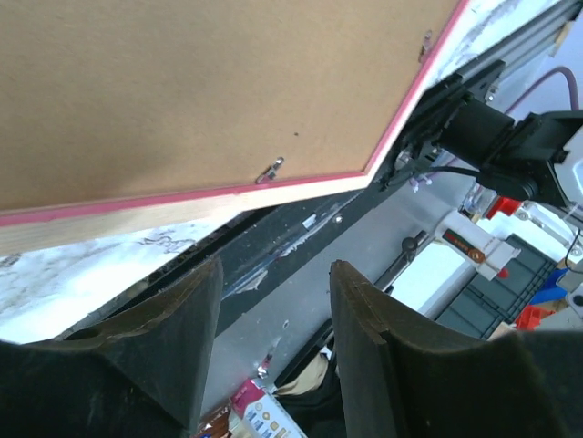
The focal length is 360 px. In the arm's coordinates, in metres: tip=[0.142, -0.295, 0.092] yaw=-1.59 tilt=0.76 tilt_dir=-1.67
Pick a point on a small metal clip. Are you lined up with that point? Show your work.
Small metal clip: at (270, 173)
Spot straight below the gripper: (183, 178)
Offset right in the picture ≈ 0.053 m
Offset up in the picture ≈ -0.032 m
Picture right, in the arm's axes = (cos(yaw), sin(yaw)) = (cos(-1.59), sin(-1.59)) = (-0.019, -1.000)
Picture up, in the arm's axes = (-sin(yaw), cos(yaw)) = (1.000, -0.019)
Move = offset right * picture right + offset up * picture up = 0.053 * (-0.019, -1.000) + (-0.032) * (1.000, -0.019) = (-0.033, -0.052) m
New position = tip + move = (0.142, -0.295) + (-0.033, -0.052) = (0.109, -0.347) m
Length of the move = sqrt((-0.033)^2 + (-0.052)^2) = 0.062 m
Lined up (within 0.02 m)? 0.062 >= 0.02, so no
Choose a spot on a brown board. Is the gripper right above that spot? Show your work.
Brown board: at (132, 98)
Spot straight below the gripper: (183, 178)
Offset right in the picture ≈ -0.009 m
Offset up in the picture ≈ 0.051 m
Picture right, in the arm's axes = (cos(yaw), sin(yaw)) = (cos(-1.59), sin(-1.59)) = (-0.019, -1.000)
Picture up, in the arm's axes = (-sin(yaw), cos(yaw)) = (1.000, -0.019)
Move = offset right * picture right + offset up * picture up = -0.009 * (-0.019, -1.000) + 0.051 * (1.000, -0.019) = (0.051, 0.008) m
New position = tip + move = (0.142, -0.295) + (0.051, 0.008) = (0.193, -0.287) m
Length of the move = sqrt(0.051^2 + 0.008^2) = 0.052 m
Lined up (within 0.02 m)? 0.052 >= 0.02, so no
